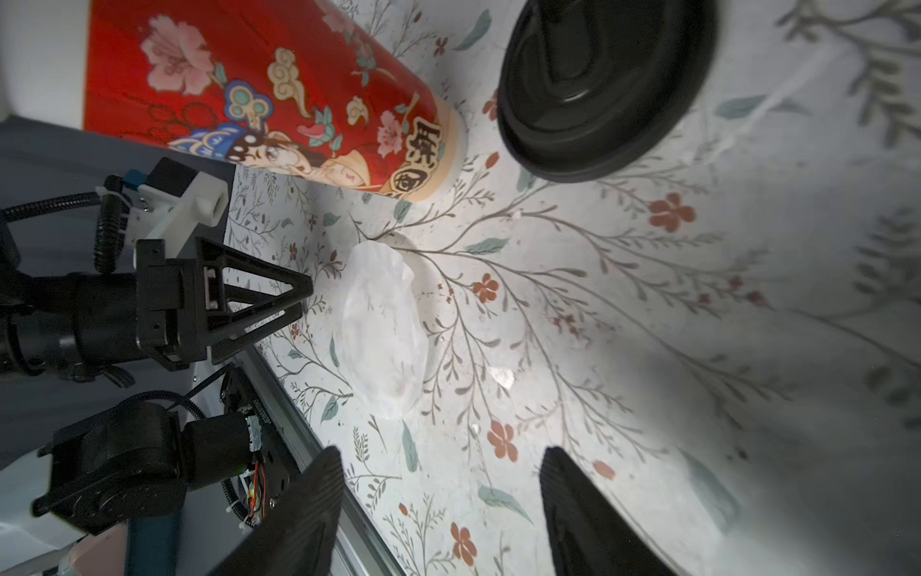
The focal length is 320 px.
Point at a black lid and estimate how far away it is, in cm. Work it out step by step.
Pixel: (606, 65)
Opposite edges: (498, 90), (697, 90)
Size in pixels = 697 − 498 = 199 px
True size ≈ 8.1 cm
Depth = focal length × true size / size in pixels = 320 × 8.1 / 199 = 13.0 cm
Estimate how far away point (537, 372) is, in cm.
15.8
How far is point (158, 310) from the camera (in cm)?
18.7
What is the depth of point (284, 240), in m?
0.359
